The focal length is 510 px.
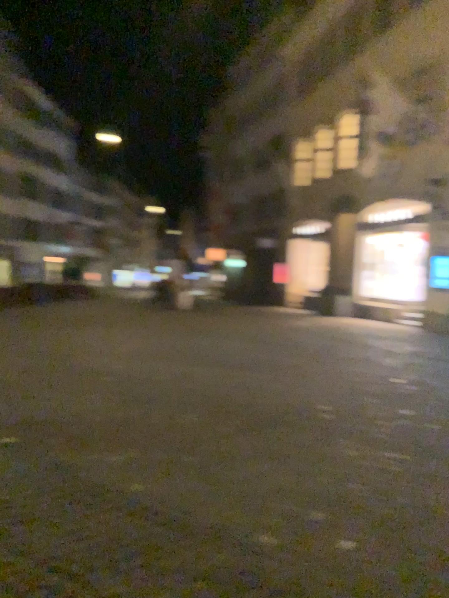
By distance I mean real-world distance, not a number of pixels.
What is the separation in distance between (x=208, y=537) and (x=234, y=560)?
255 mm

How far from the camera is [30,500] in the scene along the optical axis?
128 inches

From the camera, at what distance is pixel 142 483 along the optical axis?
3490 mm

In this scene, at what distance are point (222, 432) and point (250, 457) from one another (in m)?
0.61

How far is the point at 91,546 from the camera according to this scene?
8.93 ft

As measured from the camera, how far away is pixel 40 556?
2.64 m

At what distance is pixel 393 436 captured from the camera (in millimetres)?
4488

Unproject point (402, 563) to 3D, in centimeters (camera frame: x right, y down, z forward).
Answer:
(93, 141, 264)

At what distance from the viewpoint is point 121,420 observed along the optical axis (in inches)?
188

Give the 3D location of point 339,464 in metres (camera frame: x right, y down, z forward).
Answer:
(0.88, 1.32, 3.87)

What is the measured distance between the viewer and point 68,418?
480 cm

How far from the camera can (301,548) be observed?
8.98 ft

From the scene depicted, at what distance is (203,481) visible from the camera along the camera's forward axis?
3541 mm

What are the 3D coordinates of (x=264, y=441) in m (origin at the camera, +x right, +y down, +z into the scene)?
(0.35, 1.28, 4.33)
